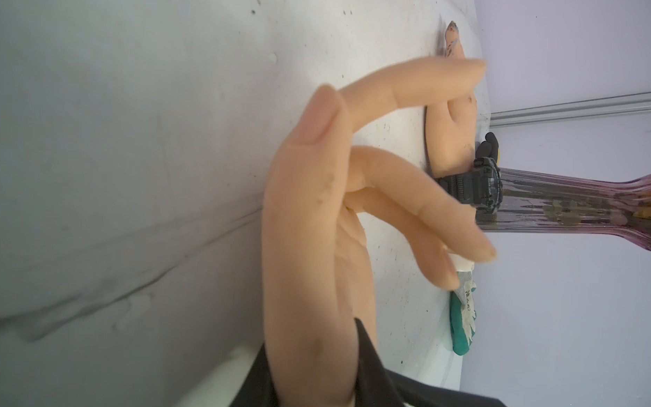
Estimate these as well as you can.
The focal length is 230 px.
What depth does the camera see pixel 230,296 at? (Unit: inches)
From the lens, pixel 230,296 is about 3.6 in away.
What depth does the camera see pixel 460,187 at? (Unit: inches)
From the lens, pixel 460,187 is about 9.3 in away.
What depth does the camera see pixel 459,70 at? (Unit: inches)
From the lens, pixel 459,70 is about 3.1 in away.
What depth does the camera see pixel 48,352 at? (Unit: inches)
From the lens, pixel 48,352 is about 2.2 in away.
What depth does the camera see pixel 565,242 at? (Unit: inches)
From the lens, pixel 565,242 is about 22.2 in away.
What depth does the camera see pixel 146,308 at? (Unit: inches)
From the lens, pixel 146,308 is about 2.8 in away.
